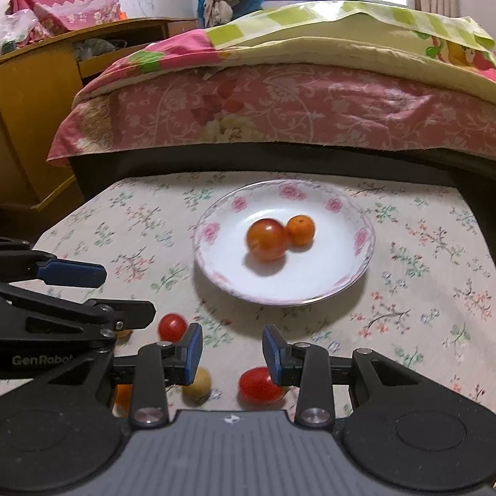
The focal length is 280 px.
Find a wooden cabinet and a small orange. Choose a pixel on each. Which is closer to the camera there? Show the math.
Wooden cabinet: at (19, 115), depth ≈ 55.9 cm
Small orange: at (300, 229), depth ≈ 27.3 cm
Depths: 27.3 < 55.9
Answer: small orange
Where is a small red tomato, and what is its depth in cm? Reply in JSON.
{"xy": [172, 326], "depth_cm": 22.3}
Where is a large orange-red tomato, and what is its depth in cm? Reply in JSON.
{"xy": [267, 240], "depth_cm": 25.7}
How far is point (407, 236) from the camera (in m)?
0.277
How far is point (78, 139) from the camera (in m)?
0.427
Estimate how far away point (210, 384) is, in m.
0.196
